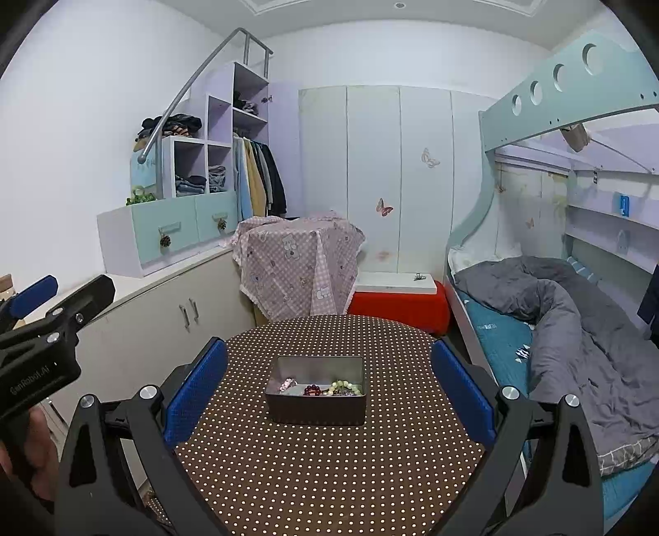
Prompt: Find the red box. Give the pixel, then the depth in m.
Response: (400, 304), 1.62 meters

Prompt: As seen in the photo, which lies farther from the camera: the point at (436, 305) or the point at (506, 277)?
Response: The point at (436, 305).

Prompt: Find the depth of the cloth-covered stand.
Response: 1.27 meters.

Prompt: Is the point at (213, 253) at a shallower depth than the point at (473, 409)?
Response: No.

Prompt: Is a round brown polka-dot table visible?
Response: Yes.

